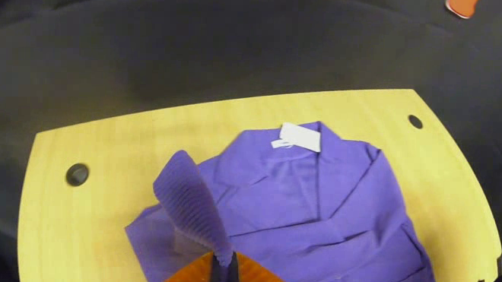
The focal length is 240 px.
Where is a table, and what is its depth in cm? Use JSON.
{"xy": [81, 242], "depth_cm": 35.6}
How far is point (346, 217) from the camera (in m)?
0.387
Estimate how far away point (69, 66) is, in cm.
34.0
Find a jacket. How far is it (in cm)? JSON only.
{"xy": [323, 220], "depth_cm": 38.4}
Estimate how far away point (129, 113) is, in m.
0.530
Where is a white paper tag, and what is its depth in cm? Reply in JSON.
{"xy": [299, 137], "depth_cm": 50.1}
